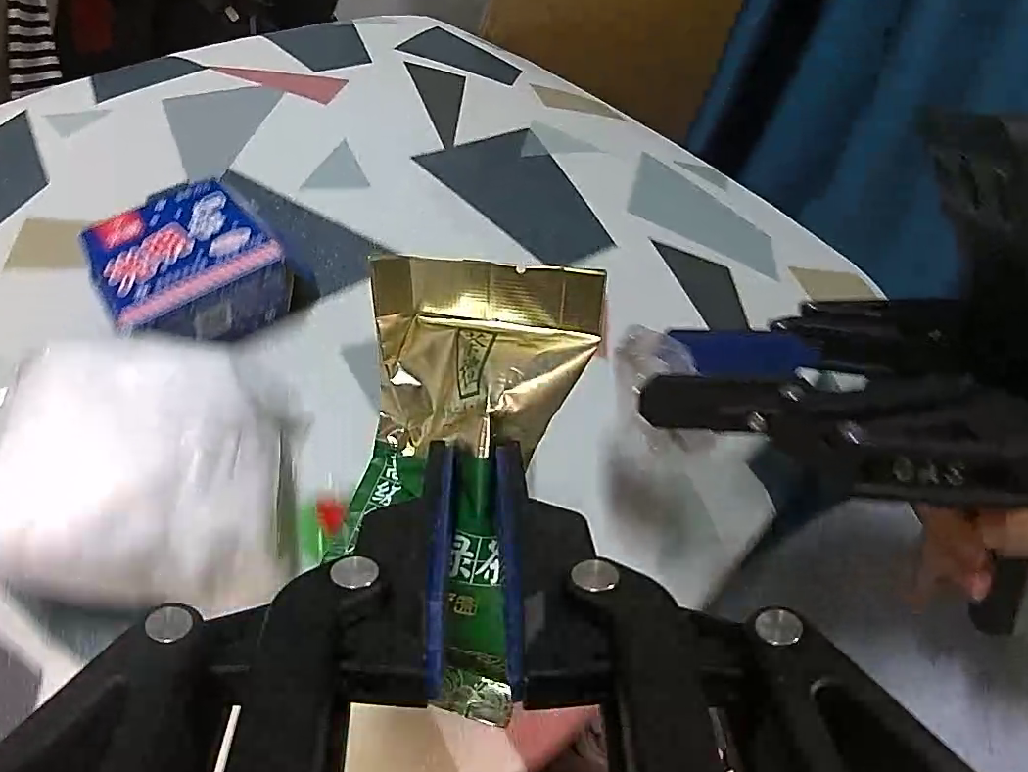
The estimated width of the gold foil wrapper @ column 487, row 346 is 5 centimeters.
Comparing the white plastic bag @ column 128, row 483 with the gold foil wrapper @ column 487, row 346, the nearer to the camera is the gold foil wrapper.
